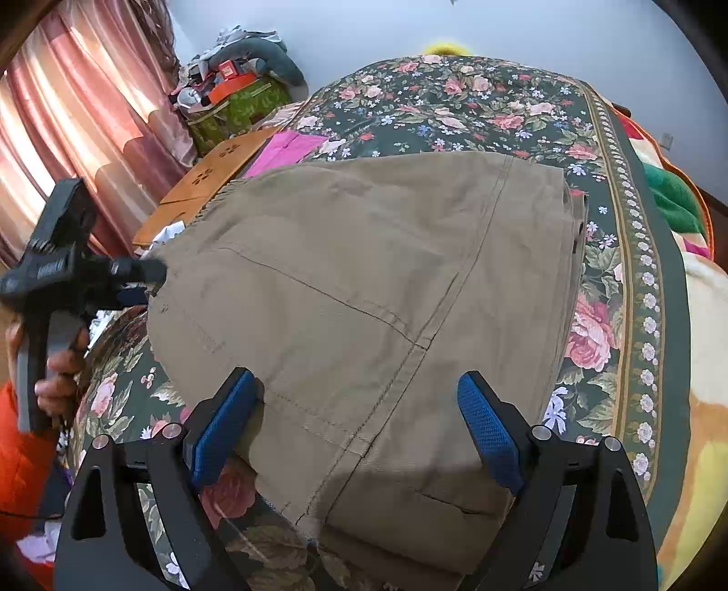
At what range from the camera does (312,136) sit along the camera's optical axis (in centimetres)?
51.4

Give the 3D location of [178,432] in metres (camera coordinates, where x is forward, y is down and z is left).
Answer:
(0.065, 0.039, 0.053)

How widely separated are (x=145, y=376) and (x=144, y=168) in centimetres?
175.7

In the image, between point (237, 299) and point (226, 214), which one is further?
point (226, 214)

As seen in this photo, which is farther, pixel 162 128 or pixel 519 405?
pixel 162 128

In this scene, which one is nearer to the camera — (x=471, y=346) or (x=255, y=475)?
(x=255, y=475)

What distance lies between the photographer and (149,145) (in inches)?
45.41

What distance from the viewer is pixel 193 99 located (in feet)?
4.005

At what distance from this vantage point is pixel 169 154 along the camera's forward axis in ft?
4.201

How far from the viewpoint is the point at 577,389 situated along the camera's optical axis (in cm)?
10.7

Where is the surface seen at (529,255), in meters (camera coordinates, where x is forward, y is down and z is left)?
(0.158, -0.031, -0.113)

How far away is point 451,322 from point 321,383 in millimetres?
69

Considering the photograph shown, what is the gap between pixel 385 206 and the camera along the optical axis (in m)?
0.202

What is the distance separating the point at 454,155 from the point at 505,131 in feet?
0.715

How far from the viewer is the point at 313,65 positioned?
1197mm

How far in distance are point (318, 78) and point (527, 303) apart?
1.782 metres

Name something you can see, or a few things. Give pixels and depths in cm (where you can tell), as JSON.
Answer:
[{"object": "colourful blanket", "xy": [683, 237]}, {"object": "wooden board", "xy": [213, 172], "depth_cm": 67.3}, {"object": "cluttered green bag", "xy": [237, 100], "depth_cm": 112.0}, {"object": "pants", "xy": [387, 282], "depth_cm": 14.8}]

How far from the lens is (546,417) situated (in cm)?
10.4
